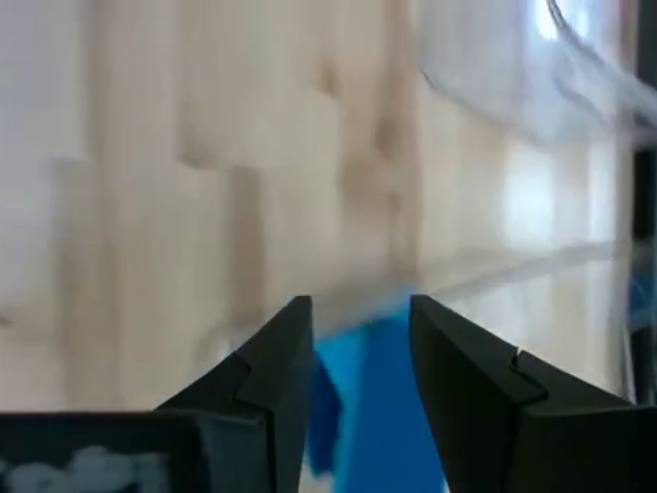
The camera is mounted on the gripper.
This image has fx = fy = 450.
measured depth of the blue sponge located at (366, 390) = 21.0cm
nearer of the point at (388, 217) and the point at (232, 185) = The point at (232, 185)
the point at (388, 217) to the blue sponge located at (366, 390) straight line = 10.4cm
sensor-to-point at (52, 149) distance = 19.8cm
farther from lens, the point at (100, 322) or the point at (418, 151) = The point at (418, 151)
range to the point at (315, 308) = 25.0cm
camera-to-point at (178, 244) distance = 22.0cm
